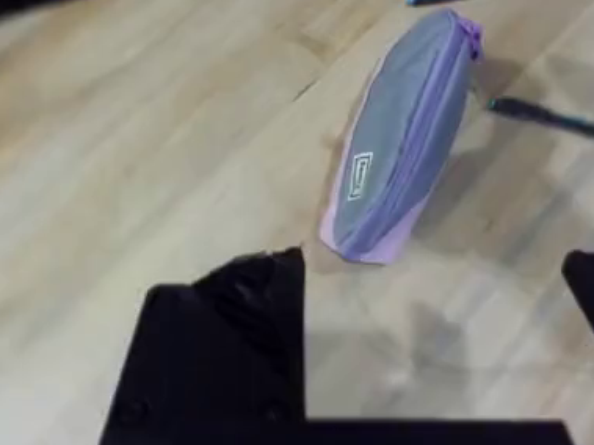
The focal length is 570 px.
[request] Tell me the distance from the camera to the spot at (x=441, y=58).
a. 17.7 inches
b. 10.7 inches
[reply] a
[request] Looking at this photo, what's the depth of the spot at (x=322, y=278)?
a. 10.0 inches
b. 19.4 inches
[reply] b
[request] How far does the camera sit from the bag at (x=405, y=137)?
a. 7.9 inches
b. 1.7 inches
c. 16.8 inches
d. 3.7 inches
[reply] c
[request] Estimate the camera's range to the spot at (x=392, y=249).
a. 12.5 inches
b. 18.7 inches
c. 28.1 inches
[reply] b
